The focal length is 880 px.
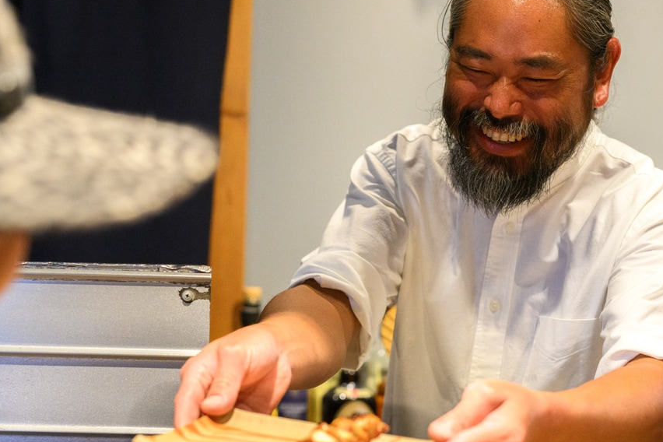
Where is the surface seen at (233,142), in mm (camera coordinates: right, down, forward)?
(-375, -297, 3349)

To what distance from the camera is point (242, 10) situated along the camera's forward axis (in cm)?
331

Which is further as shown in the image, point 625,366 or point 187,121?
point 187,121

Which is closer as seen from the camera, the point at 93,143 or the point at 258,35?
the point at 93,143

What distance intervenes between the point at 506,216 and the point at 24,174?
1.58 meters

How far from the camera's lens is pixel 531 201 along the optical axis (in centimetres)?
209

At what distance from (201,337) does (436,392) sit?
0.76 meters

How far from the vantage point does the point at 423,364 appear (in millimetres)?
2244

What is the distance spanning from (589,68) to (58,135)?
1.51 metres

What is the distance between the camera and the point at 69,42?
3.20 meters

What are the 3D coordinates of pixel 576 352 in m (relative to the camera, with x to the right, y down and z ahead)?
(0.57, 0.31, 2.03)

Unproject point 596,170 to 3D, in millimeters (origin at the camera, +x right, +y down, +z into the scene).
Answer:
(635, -120, 2104)

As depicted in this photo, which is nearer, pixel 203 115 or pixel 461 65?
pixel 461 65

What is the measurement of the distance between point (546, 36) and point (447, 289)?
2.15ft

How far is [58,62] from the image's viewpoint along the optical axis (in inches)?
126

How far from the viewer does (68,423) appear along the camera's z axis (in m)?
1.71

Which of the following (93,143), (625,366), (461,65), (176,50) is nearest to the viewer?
(93,143)

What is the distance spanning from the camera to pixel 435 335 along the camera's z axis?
2205 millimetres

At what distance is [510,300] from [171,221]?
5.01ft

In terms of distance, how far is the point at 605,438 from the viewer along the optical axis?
152 centimetres

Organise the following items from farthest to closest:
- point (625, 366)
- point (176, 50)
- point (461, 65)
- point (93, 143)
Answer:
1. point (176, 50)
2. point (461, 65)
3. point (625, 366)
4. point (93, 143)

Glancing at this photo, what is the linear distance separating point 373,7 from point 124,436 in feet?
7.05

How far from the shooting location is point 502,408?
131cm
